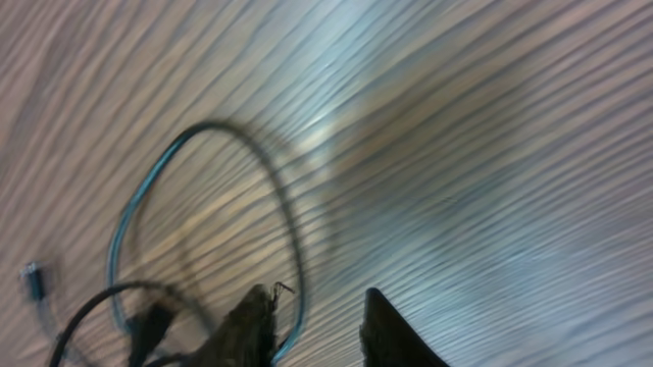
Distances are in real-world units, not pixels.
- straight-line distance pixel (309, 277) to pixel (467, 61): 14 centimetres
- pixel (467, 61) depth value: 14 centimetres
- distance camera to pixel (269, 38): 15 centimetres
- range pixel (648, 184) to pixel (116, 220): 28 centimetres
- pixel (490, 311) z-depth: 18 centimetres
